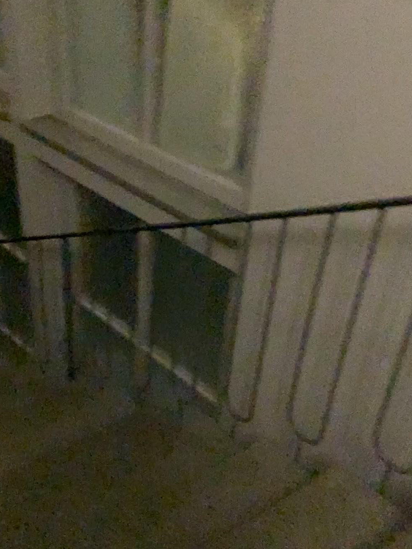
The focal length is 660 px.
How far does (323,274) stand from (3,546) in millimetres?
1352

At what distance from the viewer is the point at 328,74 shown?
6.59ft

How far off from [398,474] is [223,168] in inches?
53.7

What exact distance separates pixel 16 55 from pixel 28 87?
0.16 meters

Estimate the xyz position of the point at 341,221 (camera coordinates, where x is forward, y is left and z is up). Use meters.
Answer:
(2.18, -0.44, 0.17)

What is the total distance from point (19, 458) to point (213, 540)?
3.79 ft

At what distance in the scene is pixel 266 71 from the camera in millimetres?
2164

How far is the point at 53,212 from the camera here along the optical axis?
372 cm

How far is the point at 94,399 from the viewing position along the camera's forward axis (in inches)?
127

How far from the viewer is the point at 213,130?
277 cm

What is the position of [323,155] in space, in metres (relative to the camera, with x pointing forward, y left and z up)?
(2.13, -0.37, 0.38)

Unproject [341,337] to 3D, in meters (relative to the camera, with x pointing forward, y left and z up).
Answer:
(2.35, -0.48, -0.22)

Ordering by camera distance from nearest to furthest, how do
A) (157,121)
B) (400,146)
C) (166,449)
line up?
1. (400,146)
2. (166,449)
3. (157,121)

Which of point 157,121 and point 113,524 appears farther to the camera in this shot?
point 157,121

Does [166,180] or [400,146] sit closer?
[400,146]

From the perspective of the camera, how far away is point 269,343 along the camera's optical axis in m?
2.64

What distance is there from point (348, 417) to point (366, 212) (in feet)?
2.74

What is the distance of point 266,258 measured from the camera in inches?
98.8

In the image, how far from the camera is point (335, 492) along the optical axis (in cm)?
186

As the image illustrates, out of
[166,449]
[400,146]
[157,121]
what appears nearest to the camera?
[400,146]

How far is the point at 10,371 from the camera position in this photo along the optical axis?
3915mm

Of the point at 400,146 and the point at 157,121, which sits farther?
the point at 157,121

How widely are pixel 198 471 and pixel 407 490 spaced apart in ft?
2.26
